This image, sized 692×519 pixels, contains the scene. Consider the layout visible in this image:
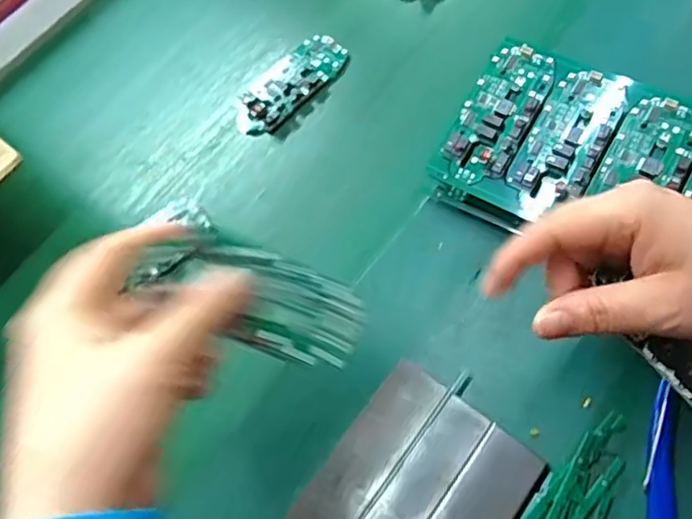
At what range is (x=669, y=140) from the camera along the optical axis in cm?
33.8

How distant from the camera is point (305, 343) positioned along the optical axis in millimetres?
323

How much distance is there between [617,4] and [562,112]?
0.222 meters

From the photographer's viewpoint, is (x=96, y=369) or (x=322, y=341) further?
(x=322, y=341)

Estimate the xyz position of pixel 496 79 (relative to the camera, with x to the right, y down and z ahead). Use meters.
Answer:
(0.097, -0.116, 0.392)

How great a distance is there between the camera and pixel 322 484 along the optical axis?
1.184ft

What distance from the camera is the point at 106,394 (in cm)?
25.8

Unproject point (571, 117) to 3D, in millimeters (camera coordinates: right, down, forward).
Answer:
(137, -86, 363)

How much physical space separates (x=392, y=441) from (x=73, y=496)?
0.170 m

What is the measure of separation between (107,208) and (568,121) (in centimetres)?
34.9

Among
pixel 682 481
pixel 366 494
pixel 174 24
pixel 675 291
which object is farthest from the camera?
pixel 174 24

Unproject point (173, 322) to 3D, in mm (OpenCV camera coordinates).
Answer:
(-67, 24, 279)

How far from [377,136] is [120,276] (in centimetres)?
23.4

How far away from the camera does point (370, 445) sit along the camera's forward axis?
36.3 cm

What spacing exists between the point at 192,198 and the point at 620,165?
11.97 inches

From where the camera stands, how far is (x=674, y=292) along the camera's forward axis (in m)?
0.241

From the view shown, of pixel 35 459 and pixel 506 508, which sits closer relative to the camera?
pixel 35 459

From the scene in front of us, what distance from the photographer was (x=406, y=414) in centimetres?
36.3

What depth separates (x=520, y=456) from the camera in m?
0.339

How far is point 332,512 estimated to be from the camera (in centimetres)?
35.6

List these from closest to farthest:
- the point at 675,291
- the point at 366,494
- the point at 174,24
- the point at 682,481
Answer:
1. the point at 675,291
2. the point at 682,481
3. the point at 366,494
4. the point at 174,24

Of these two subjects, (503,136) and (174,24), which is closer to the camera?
(503,136)

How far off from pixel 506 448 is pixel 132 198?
1.090 feet
